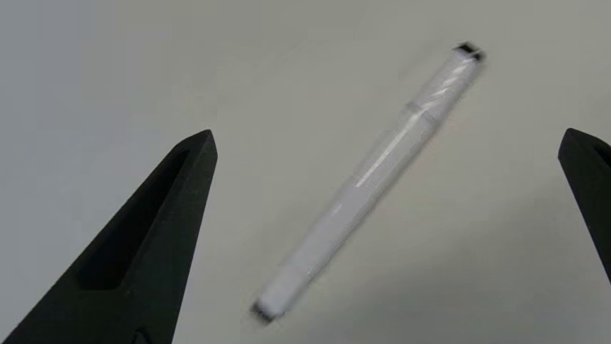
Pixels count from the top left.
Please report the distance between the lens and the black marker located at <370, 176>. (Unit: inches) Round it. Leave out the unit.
8

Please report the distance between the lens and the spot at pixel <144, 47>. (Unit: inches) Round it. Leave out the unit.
10

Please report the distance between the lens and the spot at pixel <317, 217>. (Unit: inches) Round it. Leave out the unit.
9

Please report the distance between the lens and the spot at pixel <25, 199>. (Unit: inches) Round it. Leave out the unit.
11

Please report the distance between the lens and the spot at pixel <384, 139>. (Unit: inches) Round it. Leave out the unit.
8

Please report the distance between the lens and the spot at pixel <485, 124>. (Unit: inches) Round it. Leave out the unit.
8

